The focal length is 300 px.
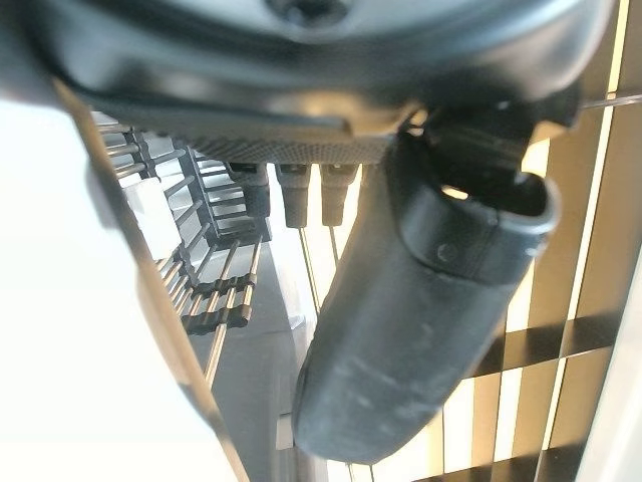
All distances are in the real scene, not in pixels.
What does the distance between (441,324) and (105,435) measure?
7.7 cm

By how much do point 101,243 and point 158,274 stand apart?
0.73 inches

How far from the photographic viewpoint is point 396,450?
3.14 inches

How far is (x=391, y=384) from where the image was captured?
6.8 cm

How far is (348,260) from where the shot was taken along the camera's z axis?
0.066 metres

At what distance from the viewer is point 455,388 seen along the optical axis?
7.0 cm

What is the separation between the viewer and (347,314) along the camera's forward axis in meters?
0.065

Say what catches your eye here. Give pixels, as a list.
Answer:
- dark rack [216, 261]

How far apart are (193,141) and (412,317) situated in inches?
2.22

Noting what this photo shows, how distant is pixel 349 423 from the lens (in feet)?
0.248

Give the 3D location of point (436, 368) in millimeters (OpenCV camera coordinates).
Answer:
(22, 25, 65)

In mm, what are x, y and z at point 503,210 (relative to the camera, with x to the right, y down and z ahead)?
(31, -8, 56)

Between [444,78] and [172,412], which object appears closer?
[444,78]

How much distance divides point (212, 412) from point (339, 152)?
0.091 m

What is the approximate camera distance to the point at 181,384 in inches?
3.35

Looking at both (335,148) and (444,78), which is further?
(335,148)

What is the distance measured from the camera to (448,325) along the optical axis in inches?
2.37
